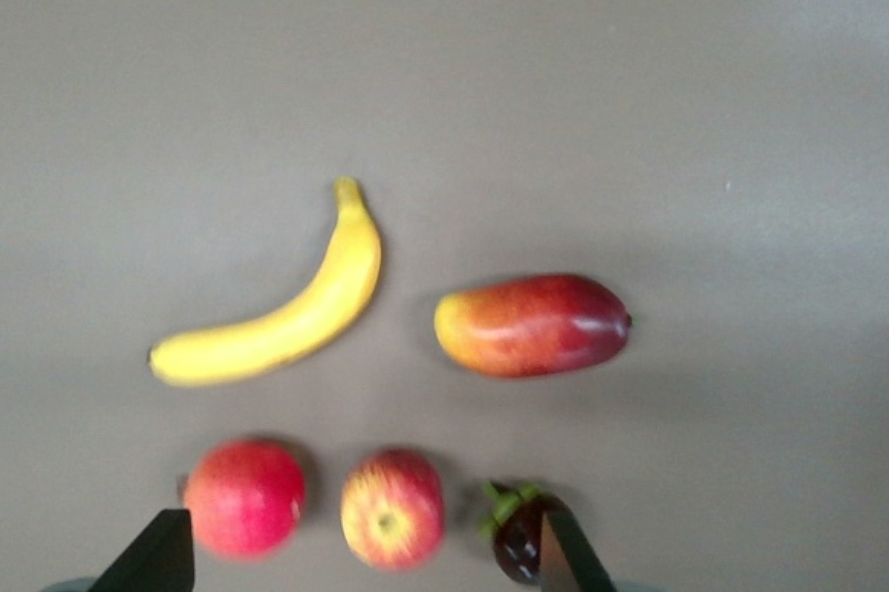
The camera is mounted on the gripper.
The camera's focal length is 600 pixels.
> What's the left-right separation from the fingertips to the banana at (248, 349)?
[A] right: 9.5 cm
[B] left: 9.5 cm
B
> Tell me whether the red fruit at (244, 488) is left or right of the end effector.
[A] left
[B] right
A
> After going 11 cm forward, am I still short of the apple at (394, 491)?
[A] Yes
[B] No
A
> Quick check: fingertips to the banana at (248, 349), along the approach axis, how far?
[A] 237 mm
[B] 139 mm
A
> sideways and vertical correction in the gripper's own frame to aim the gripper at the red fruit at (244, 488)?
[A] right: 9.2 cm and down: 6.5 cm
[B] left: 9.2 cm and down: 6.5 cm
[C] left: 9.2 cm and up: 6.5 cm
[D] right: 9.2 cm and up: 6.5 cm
B
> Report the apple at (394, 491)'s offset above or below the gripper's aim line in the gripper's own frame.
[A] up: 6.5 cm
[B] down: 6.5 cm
B
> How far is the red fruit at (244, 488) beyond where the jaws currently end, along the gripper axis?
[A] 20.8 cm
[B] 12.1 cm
A
